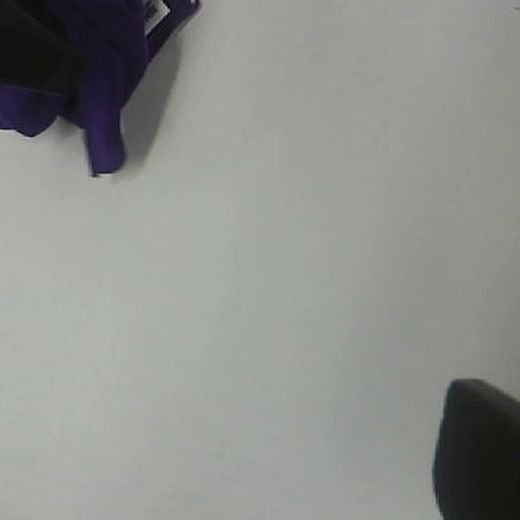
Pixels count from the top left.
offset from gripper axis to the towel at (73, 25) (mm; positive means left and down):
47, -42
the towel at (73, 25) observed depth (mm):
422
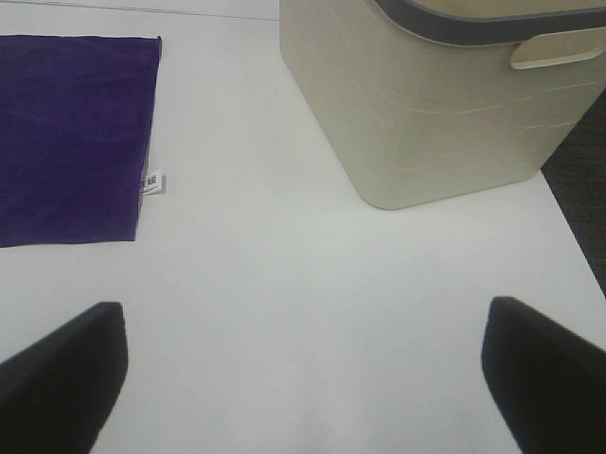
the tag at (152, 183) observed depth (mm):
456
